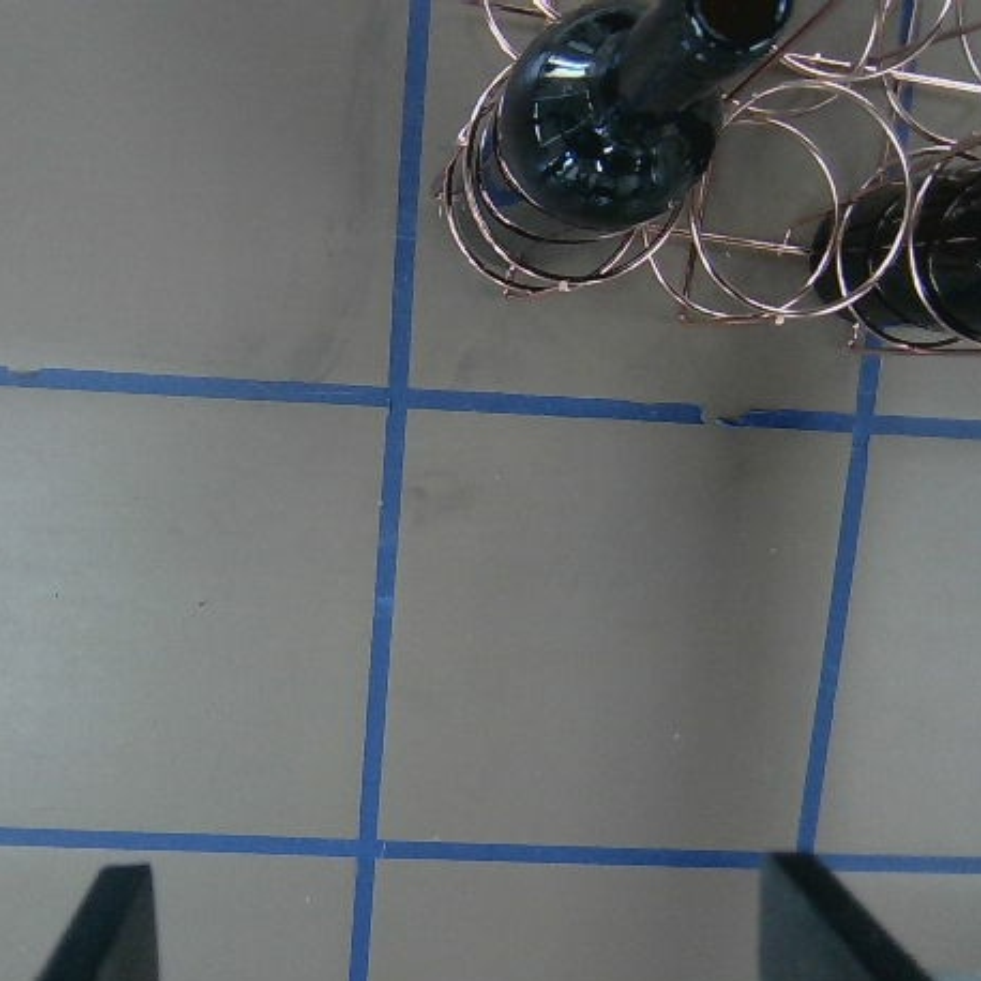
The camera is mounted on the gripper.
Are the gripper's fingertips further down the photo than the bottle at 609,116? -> Yes.
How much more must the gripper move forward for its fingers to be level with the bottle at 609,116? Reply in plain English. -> In the pointing direction, the distance still to close between the jaws and the bottle at 609,116 is 146 millimeters.
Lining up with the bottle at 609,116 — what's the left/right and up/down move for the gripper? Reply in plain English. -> Relative to where the gripper currently aims, the bottle at 609,116 lies 56 millimeters right and 163 millimeters up.
